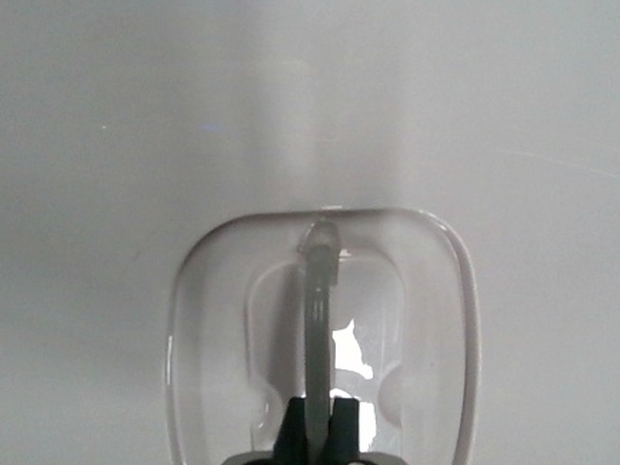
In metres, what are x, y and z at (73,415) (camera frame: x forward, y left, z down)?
(0.191, 0.079, 0.062)

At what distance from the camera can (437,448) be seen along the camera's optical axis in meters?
0.203

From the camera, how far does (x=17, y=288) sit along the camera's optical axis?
0.186 meters

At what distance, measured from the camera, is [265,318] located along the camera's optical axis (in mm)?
179

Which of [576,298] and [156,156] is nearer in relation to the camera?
[156,156]

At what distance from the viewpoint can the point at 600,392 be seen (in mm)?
214

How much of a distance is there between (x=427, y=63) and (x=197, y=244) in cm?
9.4

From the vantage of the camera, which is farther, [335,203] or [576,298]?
[576,298]

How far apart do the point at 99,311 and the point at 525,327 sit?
150 millimetres

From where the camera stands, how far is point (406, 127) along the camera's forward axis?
0.177 m

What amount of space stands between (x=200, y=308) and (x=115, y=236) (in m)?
0.036

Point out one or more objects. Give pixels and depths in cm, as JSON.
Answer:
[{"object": "lid handle", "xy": [319, 307], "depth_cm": 14.1}]

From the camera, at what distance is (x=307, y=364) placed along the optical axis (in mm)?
127

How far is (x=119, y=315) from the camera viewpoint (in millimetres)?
187

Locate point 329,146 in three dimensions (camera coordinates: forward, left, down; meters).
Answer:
(0.175, -0.006, -0.027)

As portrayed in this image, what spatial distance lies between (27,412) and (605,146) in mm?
222

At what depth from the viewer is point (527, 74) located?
0.180m
